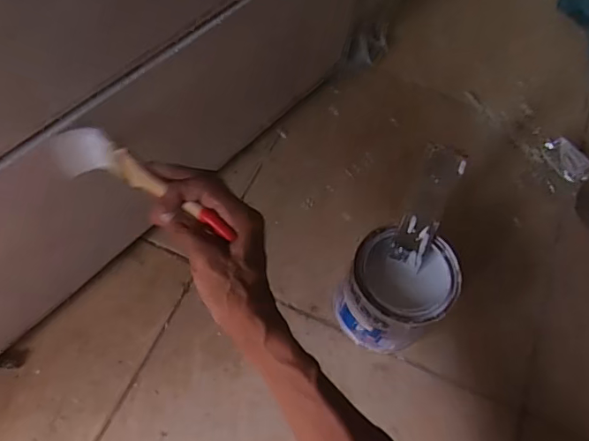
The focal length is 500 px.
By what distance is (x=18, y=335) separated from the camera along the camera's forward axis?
0.526 metres

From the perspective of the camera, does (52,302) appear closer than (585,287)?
Yes

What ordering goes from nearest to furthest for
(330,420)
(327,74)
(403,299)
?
(330,420), (403,299), (327,74)

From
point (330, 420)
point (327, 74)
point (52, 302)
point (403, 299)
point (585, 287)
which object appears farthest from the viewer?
point (327, 74)

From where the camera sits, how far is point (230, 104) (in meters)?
0.641

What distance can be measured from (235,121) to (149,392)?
0.348 metres

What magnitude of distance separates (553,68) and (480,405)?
0.550 metres

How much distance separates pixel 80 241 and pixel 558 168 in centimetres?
63.8

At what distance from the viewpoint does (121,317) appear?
0.564 meters

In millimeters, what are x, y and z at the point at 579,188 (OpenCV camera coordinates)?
(394, -45, 701)

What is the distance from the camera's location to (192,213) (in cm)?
38.8

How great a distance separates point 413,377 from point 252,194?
295mm

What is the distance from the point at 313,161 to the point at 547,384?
40.0 cm

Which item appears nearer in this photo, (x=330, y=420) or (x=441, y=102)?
(x=330, y=420)

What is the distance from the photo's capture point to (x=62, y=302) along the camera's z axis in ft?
1.816

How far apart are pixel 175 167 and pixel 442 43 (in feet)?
1.925

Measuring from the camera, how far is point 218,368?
0.549 m

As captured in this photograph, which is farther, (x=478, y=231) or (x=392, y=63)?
(x=392, y=63)

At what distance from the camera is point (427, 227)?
19.61 inches

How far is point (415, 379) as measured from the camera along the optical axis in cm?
55.2

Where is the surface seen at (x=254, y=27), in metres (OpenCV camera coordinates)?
(-0.049, -0.236, 0.609)

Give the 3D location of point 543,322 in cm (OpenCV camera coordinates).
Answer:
(30.7, 12.6, 62.5)

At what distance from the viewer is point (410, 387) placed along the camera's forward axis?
549 millimetres
